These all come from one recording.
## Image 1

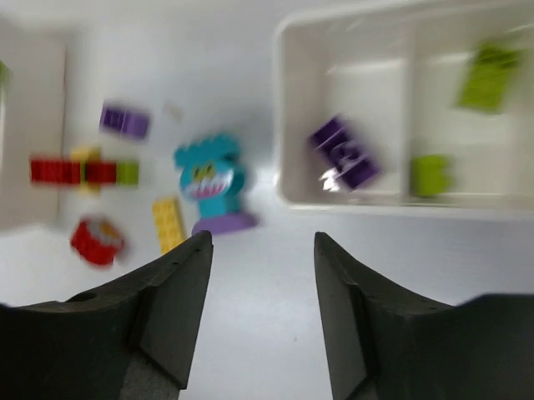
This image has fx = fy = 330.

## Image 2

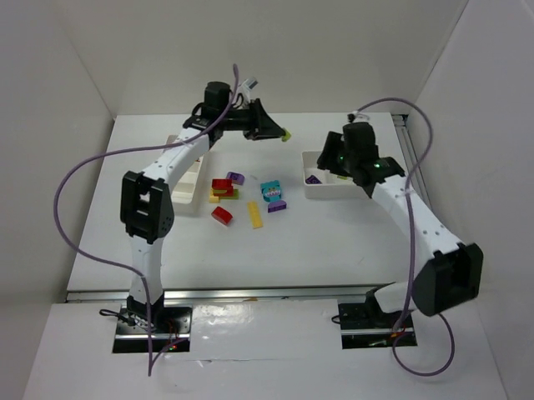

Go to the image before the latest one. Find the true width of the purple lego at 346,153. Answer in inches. Roughly 1.2 inches
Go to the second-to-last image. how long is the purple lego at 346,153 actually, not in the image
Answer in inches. Roughly 2.5 inches
